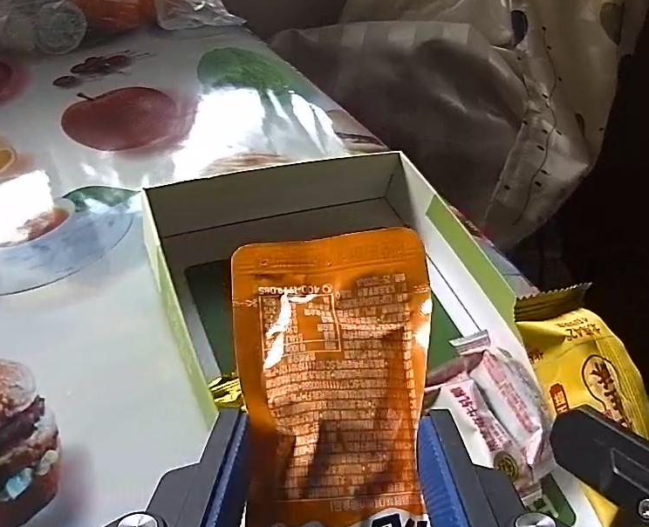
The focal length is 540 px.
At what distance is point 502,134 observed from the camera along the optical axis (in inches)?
23.87

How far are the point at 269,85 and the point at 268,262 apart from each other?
0.287 m

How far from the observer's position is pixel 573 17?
1.726 feet

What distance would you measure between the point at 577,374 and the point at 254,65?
366mm

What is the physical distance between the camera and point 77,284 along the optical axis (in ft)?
0.800

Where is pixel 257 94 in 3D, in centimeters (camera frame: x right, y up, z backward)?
(-5.0, 12.7, -38.8)

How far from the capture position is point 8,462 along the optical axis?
0.178m

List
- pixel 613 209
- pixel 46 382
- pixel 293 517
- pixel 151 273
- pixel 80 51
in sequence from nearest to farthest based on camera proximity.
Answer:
pixel 293 517 < pixel 46 382 < pixel 151 273 < pixel 80 51 < pixel 613 209

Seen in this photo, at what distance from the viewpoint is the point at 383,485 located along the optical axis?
0.117 metres

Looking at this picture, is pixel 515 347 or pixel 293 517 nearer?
pixel 293 517

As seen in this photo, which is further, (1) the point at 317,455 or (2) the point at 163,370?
(2) the point at 163,370

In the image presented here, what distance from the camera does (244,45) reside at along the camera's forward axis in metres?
0.443

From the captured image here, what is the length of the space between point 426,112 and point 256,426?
1.767ft

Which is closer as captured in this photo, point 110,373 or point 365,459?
point 365,459

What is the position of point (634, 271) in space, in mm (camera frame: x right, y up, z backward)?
(547, -9, -837)

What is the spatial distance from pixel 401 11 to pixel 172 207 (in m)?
0.531

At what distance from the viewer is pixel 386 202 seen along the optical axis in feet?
1.050

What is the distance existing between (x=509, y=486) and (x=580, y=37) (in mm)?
602

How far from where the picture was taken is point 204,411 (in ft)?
0.689

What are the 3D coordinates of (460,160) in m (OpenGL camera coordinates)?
(0.158, 0.121, -0.608)

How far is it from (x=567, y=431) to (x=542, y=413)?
9.2 cm

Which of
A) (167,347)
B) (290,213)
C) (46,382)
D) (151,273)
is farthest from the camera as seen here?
(290,213)

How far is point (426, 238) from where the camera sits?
29.6cm
